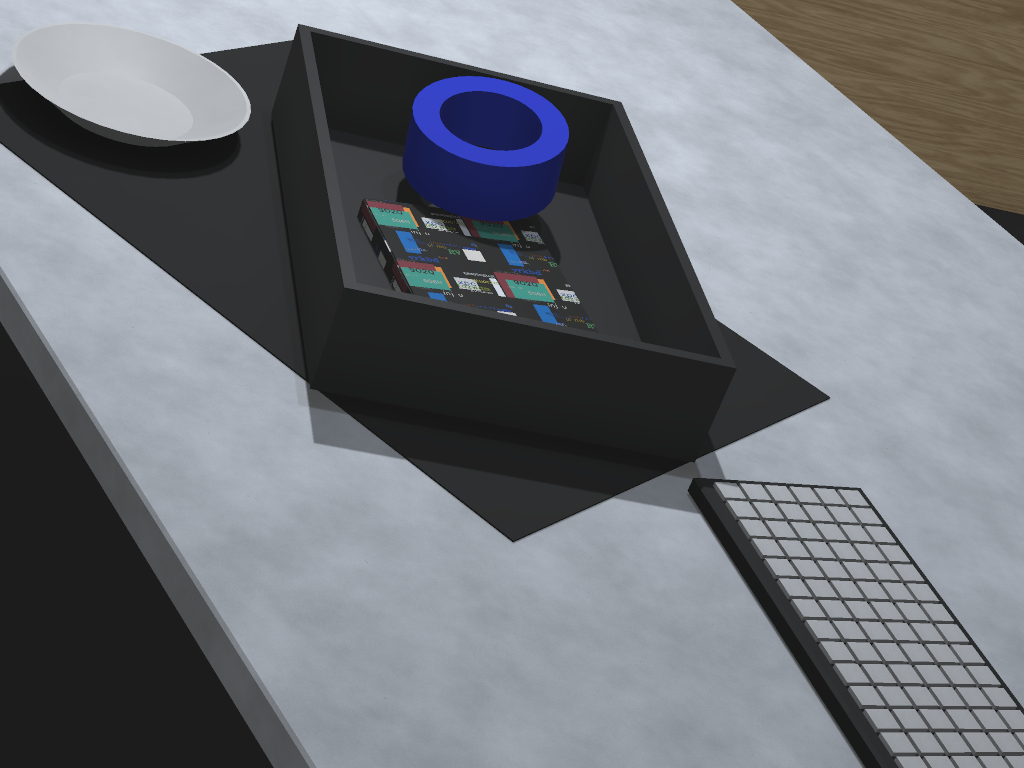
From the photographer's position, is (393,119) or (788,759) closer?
(788,759)

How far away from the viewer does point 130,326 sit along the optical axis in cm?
135.5

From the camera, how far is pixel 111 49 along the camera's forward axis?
5.377ft

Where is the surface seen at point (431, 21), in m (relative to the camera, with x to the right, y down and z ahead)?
(-0.071, -0.318, 1.933)

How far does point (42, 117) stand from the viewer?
1544 millimetres

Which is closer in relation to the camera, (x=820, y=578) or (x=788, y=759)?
(x=788, y=759)

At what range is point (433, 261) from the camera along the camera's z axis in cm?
151.3

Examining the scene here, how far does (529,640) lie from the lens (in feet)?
3.995

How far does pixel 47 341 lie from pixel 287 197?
0.932 feet

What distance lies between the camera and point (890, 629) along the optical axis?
131.5 cm

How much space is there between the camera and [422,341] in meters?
1.353

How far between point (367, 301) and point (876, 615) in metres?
0.360

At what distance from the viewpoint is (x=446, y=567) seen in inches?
49.22

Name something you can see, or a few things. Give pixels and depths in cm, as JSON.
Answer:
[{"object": "plate", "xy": [130, 84], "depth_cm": 162.3}]

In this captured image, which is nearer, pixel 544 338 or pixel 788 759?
pixel 788 759

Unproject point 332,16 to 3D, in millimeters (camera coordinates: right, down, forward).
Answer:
(-152, -312, 1870)

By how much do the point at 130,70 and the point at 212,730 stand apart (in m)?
1.044

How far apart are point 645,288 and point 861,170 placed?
48.0 centimetres
